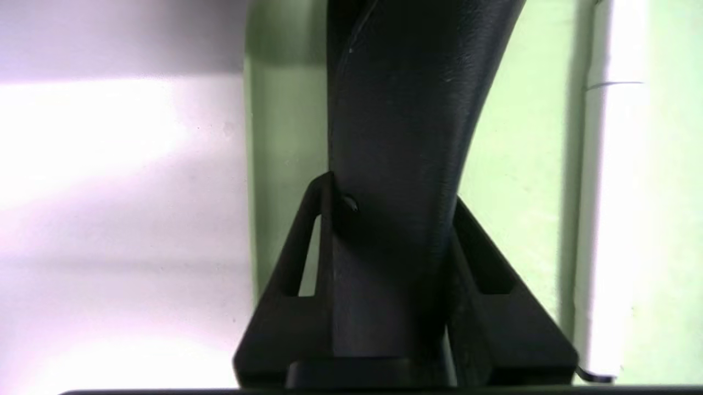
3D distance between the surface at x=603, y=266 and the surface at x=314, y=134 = 12.8 cm
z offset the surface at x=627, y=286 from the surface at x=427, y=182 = 5.9 cm
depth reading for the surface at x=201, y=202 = 16.3 cm
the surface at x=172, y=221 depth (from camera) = 16.5 cm
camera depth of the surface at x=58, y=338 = 17.5 cm
